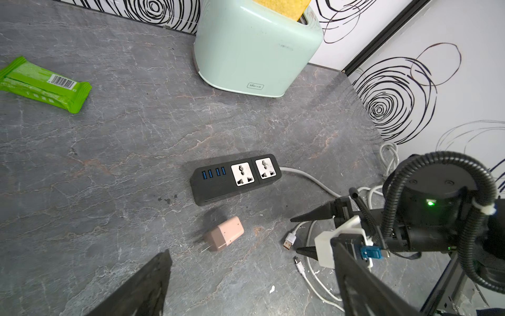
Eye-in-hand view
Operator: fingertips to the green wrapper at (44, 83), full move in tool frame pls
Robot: 10.6 inches to the left / 2.7 inches up / 7.3 inches forward
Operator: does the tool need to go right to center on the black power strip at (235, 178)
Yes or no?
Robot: no
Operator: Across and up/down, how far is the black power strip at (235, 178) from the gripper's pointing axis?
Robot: 1.0 inches to the left / 2.6 inches down
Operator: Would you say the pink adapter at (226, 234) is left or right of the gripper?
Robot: left
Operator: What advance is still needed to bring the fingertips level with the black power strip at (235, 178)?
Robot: about 7.0 inches
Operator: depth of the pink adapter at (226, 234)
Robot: about 9.2 inches
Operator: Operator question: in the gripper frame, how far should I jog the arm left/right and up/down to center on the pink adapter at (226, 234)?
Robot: 1.3 inches to the left / 3.9 inches down
